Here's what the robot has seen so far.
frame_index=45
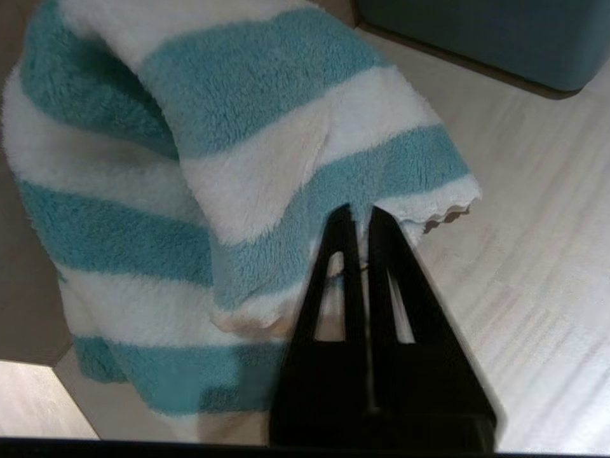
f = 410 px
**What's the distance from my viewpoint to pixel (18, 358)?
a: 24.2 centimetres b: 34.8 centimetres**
a

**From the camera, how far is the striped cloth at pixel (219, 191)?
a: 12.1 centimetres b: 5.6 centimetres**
a

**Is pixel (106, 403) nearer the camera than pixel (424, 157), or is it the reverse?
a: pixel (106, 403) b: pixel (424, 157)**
b

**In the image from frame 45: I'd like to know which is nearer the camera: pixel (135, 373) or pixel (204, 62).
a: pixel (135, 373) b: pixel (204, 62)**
b

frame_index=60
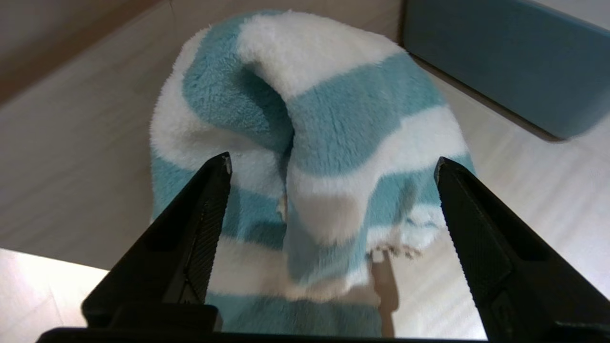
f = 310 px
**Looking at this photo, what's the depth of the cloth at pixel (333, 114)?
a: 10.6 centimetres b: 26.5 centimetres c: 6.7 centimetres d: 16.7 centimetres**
a

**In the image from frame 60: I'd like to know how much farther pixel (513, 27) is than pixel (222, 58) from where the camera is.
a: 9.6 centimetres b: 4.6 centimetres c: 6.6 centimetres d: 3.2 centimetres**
a

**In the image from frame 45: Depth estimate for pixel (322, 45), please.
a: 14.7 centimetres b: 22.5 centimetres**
a

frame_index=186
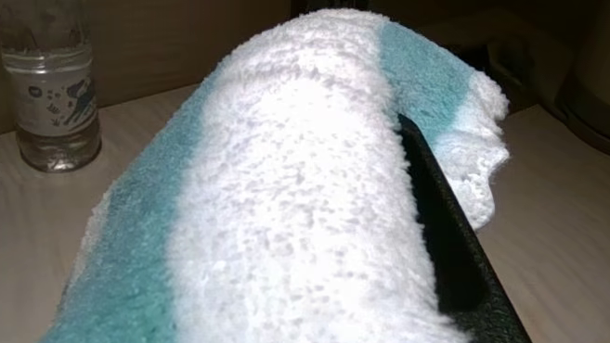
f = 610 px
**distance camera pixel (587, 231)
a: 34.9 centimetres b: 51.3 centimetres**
b

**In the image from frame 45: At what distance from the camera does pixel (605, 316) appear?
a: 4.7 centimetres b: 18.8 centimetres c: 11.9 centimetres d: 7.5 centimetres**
b

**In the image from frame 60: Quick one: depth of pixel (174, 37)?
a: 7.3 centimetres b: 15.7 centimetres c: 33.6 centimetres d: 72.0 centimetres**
b

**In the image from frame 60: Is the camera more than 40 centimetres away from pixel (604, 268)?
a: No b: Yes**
a

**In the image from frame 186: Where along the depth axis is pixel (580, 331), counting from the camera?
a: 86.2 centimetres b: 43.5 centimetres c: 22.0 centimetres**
b

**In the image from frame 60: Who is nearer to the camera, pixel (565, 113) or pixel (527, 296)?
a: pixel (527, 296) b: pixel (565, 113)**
a

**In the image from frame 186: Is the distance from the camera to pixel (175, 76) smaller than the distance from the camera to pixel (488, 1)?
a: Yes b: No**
a

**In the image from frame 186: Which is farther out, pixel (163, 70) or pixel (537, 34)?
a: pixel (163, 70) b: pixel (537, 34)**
b

